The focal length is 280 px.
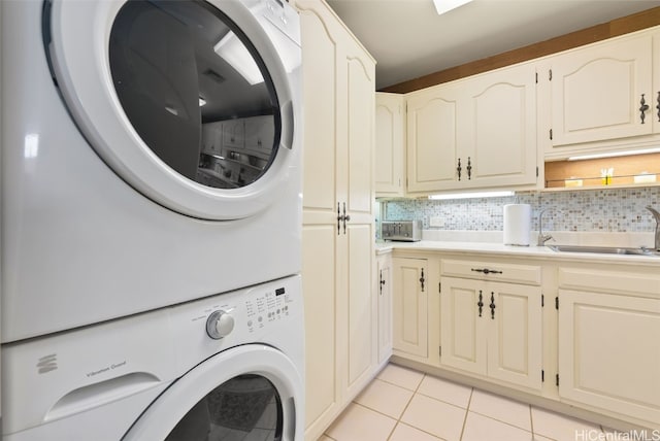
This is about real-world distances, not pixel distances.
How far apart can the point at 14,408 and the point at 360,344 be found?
56.3 inches

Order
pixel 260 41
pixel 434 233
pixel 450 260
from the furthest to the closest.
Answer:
pixel 434 233 → pixel 450 260 → pixel 260 41

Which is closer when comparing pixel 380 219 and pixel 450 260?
pixel 450 260

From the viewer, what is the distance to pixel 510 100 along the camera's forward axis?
1.88m

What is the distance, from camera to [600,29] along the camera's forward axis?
174 cm

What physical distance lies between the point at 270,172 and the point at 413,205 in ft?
6.84

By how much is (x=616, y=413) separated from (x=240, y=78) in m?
2.23

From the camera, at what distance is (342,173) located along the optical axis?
4.56 ft

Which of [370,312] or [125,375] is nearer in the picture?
[125,375]

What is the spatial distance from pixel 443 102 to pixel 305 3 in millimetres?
1377

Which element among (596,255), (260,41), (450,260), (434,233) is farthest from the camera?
(434,233)

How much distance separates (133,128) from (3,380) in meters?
0.38

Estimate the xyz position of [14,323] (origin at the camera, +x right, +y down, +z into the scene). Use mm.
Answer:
(-394, 128, 345)

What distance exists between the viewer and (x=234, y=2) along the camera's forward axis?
618mm

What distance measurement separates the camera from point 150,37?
50 centimetres

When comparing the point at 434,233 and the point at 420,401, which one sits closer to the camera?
the point at 420,401

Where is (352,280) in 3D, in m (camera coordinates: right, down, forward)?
(0.12, 0.32, 1.48)

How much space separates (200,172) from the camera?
0.56 metres

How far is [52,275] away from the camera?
368 mm

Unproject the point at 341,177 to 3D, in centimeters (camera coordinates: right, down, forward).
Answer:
(6, -21, 138)

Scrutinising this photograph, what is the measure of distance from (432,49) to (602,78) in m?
1.03

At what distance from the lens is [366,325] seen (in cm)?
164

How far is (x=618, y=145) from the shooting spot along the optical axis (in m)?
1.59
